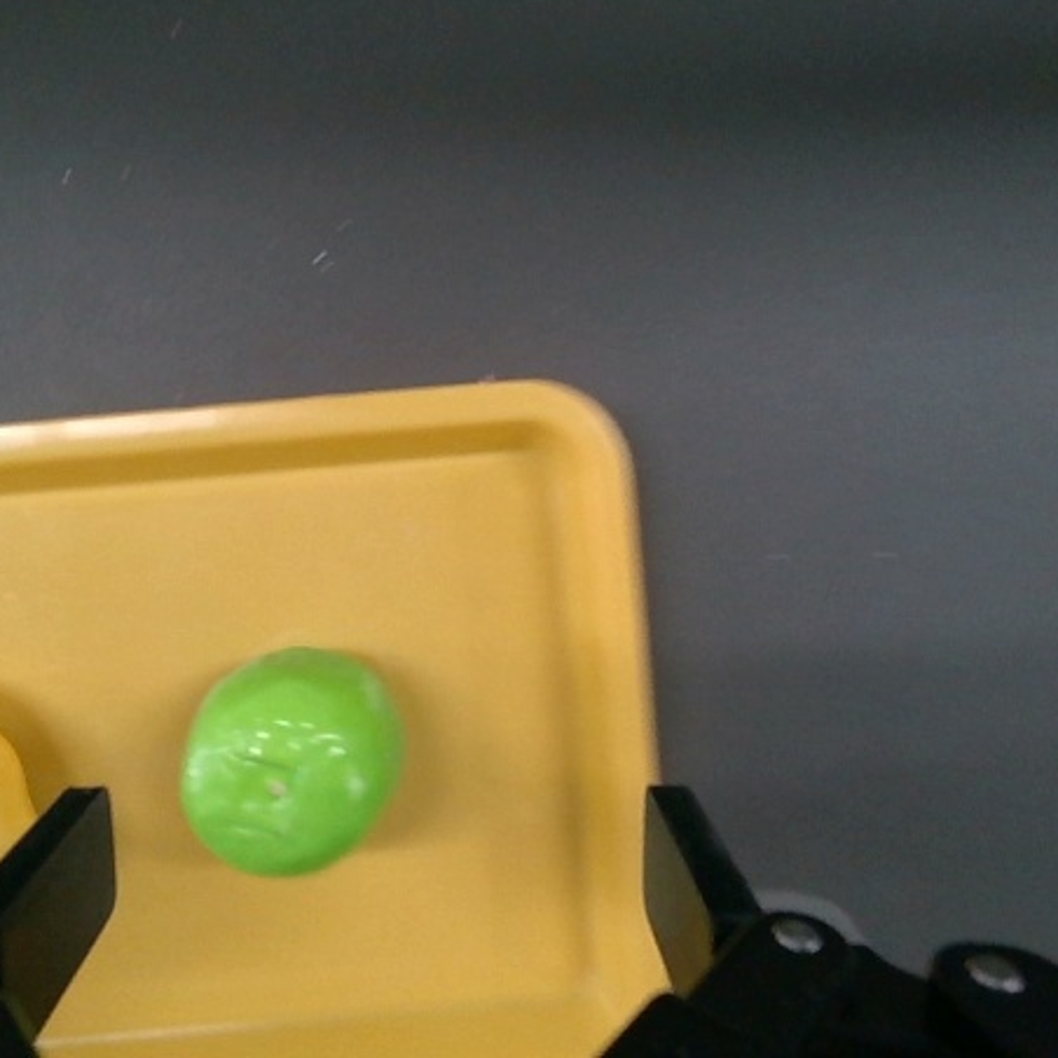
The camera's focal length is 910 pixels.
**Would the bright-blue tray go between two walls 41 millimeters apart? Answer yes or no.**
Not found

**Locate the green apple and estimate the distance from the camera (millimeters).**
(x=296, y=761), 281 millimeters

